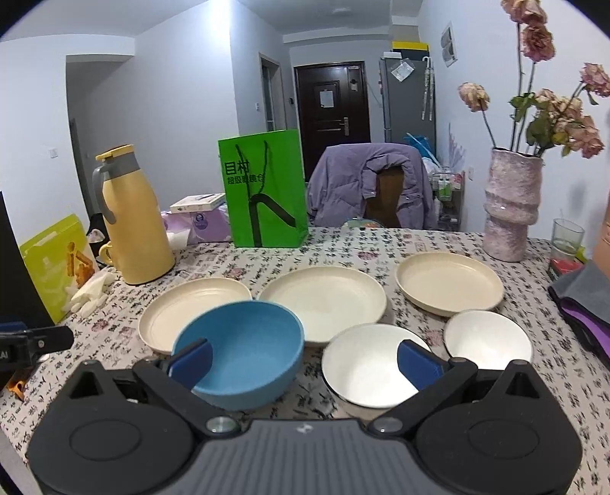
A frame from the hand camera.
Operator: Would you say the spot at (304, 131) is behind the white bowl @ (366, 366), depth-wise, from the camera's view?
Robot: yes
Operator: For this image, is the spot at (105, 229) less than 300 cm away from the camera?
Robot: yes
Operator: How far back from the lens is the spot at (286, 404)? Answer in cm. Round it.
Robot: About 31 cm from the camera.
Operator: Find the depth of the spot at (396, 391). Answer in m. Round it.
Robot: The camera is 0.28 m from the spot at (396, 391).
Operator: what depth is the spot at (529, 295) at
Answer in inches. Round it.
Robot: It's roughly 16 in from the lens.
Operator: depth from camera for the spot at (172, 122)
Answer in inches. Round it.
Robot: I'd say 105 in.
